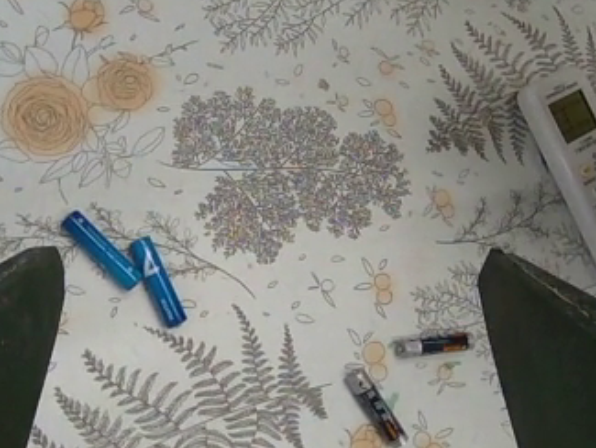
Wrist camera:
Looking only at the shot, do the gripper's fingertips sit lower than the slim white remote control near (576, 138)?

Yes.

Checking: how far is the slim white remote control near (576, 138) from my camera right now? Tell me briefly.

Close to 0.416 m.

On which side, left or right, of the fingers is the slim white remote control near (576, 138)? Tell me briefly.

I'd say right.

